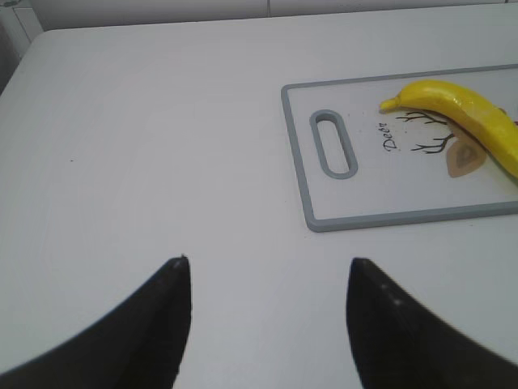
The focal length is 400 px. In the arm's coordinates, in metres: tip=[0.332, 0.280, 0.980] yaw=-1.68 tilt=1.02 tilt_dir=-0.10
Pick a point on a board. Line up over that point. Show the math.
Board: pixel (388, 217)
Where the gripper would land: below the picture
Offset right in the picture ~ 0.119 m
Offset up in the picture ~ 0.167 m
Picture right, in the arm's axes = (cos(yaw), sin(yaw)) = (cos(-1.68), sin(-1.68)) = (-0.109, -0.994)
Picture up, in the arm's axes = (-sin(yaw), cos(yaw)) = (0.994, -0.109)
Move = offset right * picture right + offset up * picture up = 0.119 * (-0.109, -0.994) + 0.167 * (0.994, -0.109) = (0.153, -0.136) m
Goal = tip + move = (0.332, 0.280) + (0.153, -0.136) = (0.485, 0.144) m
Distance to move = sqrt(0.153**2 + (-0.136)**2) = 0.205 m
Lined up before moving (within 0.02 m)? 0.205 >= 0.02, so no
